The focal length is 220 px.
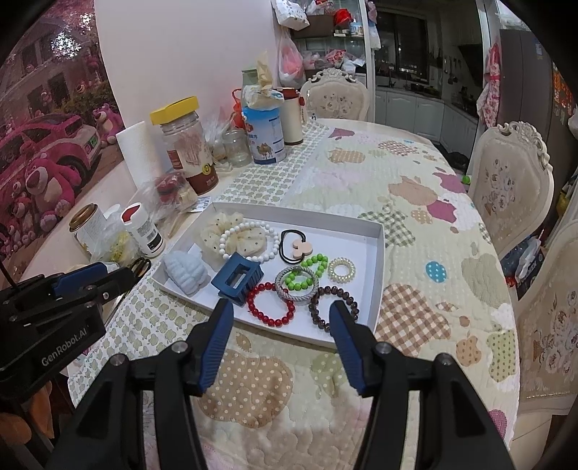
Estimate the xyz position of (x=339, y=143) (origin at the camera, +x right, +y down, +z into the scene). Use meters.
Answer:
(0.199, -0.341, 0.651)

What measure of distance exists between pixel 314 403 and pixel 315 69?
5.832ft

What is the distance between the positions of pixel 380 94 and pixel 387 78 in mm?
547

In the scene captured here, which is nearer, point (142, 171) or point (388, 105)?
point (142, 171)

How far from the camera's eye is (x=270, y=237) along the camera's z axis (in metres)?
0.39

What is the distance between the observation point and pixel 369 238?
0.36 meters

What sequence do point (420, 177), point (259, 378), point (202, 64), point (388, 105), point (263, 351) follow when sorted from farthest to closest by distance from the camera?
point (388, 105)
point (202, 64)
point (420, 177)
point (263, 351)
point (259, 378)

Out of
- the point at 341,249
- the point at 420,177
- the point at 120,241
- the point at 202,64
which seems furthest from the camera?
the point at 202,64

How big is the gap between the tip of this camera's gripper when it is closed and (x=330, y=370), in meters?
0.16

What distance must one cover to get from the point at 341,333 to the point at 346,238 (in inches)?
11.14

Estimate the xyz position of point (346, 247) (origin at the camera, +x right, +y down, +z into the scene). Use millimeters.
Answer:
(110, 0, 348)

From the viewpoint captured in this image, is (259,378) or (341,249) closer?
(259,378)

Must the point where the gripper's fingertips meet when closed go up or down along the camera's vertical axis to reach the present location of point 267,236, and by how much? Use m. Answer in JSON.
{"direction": "up", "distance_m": 0.055}

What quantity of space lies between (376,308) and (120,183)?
0.60 metres

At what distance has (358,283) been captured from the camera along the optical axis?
0.981 feet

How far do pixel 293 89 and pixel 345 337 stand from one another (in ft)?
2.27

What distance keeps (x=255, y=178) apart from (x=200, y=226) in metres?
0.21

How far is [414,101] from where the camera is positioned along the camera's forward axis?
2.13 meters

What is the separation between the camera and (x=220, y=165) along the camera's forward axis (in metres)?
0.64

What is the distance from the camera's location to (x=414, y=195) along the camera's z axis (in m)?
0.42

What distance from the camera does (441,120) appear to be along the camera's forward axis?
211.2cm

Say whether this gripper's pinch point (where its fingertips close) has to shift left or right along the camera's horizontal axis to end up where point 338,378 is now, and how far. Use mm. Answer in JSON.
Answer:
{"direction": "right", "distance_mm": 68}

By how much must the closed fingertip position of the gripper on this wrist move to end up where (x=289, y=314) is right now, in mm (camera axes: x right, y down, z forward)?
(12, 49, 146)

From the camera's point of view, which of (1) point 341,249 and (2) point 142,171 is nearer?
(1) point 341,249

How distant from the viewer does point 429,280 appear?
28.0 centimetres

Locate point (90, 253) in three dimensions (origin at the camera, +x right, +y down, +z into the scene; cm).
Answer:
(-39.7, 1.2, 34.0)

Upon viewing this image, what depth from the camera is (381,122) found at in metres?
2.58
